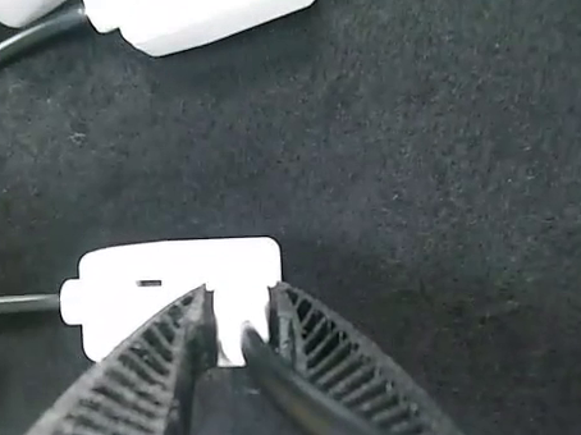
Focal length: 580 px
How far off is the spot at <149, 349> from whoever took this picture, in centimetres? 10.5cm.
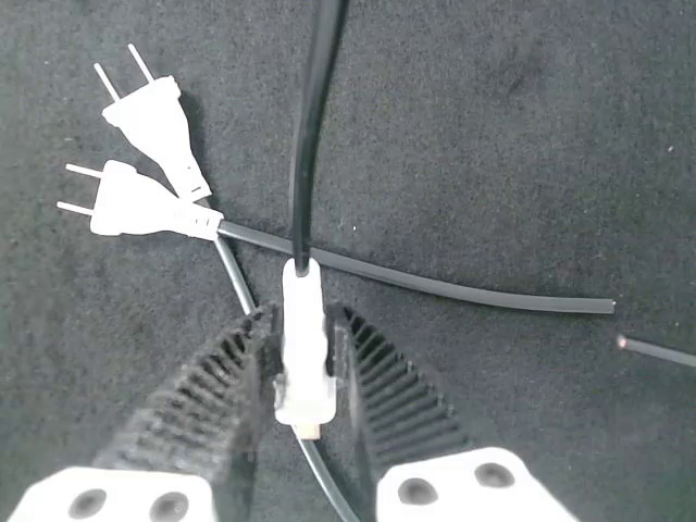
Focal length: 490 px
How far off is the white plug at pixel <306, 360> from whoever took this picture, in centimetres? 12.1cm.
